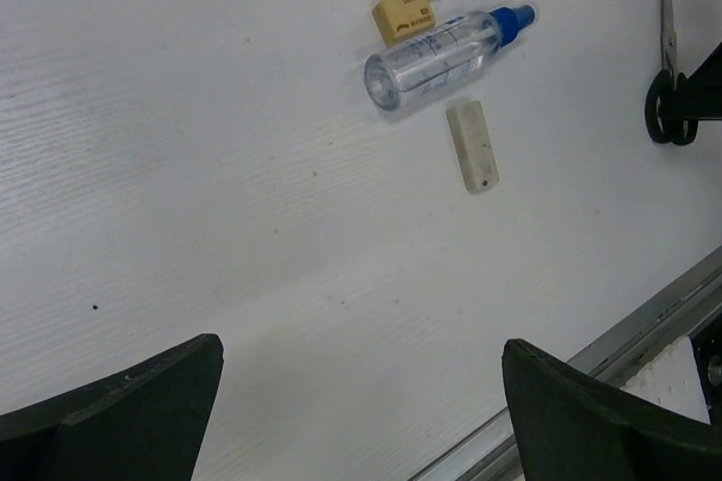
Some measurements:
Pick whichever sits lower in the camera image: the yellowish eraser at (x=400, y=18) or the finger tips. the finger tips
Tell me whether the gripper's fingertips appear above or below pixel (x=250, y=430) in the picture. above
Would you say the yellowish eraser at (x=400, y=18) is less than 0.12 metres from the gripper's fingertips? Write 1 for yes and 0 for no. 0
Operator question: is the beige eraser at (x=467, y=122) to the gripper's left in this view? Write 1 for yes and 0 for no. 0
